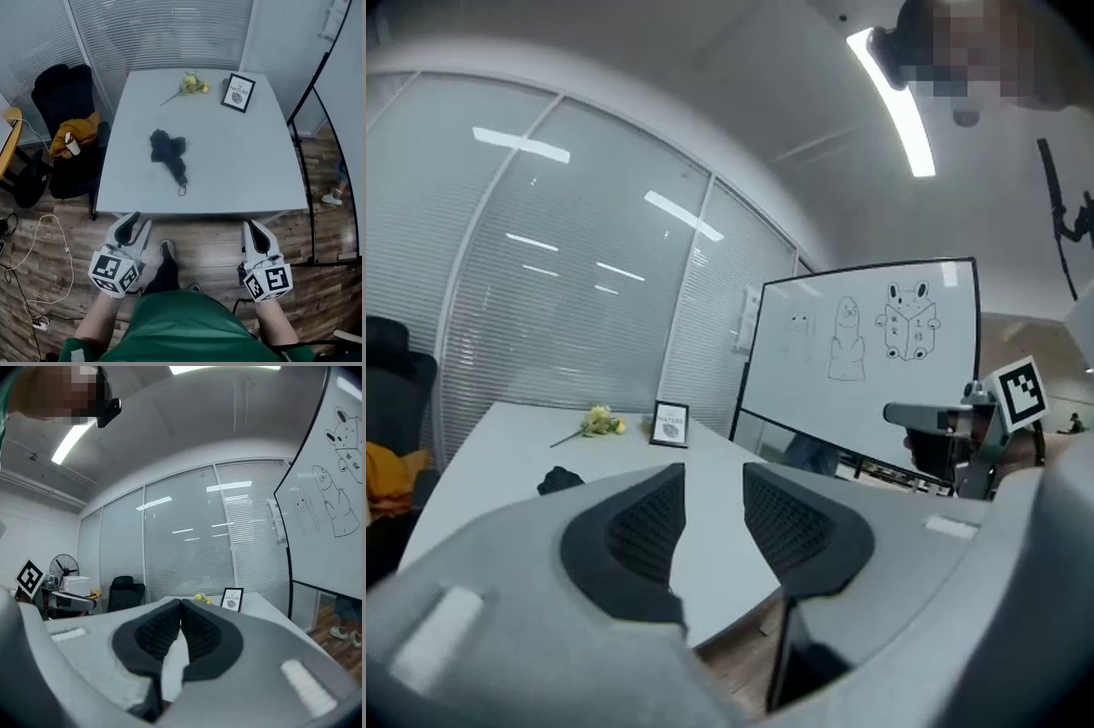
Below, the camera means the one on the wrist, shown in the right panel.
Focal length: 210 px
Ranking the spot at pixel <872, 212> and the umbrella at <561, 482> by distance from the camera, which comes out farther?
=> The spot at pixel <872, 212>, I'd say.
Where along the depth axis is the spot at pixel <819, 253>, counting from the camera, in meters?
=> About 2.333 m.
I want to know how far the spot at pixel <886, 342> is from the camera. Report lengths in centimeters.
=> Close to 84.8 cm.
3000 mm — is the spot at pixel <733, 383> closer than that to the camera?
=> yep
